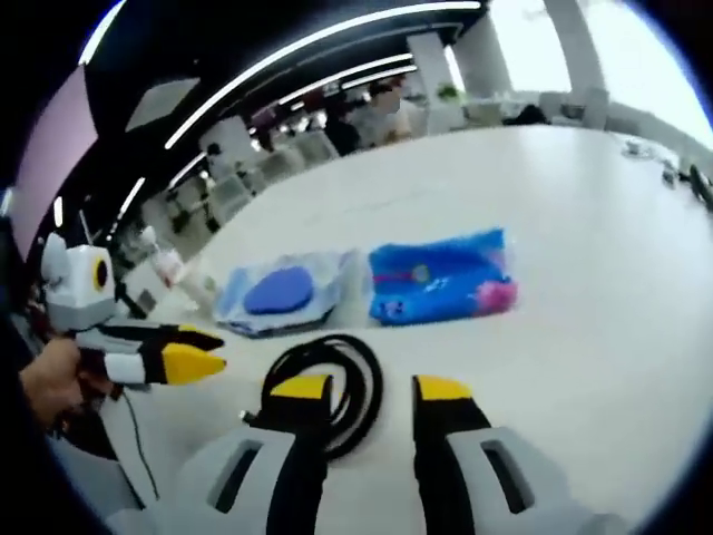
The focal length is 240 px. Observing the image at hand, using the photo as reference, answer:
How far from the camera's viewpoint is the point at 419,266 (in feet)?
0.72

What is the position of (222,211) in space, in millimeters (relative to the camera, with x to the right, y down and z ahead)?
(-1941, -812, 2641)

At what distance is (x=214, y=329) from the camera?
28.7 cm

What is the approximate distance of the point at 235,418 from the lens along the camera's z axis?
0.17 metres

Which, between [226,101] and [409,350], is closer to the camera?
[409,350]

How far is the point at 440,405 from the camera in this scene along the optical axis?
0.274ft

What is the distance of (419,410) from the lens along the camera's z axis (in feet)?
0.27

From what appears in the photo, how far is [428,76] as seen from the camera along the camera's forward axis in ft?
11.78

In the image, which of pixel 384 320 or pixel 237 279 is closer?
pixel 384 320

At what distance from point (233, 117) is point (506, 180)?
5540 mm

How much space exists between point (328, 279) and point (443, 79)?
217.11 inches

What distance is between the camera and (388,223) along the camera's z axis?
348mm

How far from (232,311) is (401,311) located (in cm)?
23.7

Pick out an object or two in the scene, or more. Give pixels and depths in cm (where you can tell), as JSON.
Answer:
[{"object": "cable", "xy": [335, 343]}, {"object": "table", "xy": [579, 223]}, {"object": "snack bag", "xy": [441, 276], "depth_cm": 21.1}, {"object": "wipes pack", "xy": [284, 291], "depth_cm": 27.6}]

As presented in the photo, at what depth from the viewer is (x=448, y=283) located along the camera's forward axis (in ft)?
0.67

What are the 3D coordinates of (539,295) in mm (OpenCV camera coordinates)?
(152, 21, 169)

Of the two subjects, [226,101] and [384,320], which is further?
[226,101]

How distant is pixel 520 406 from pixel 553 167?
18.53 inches
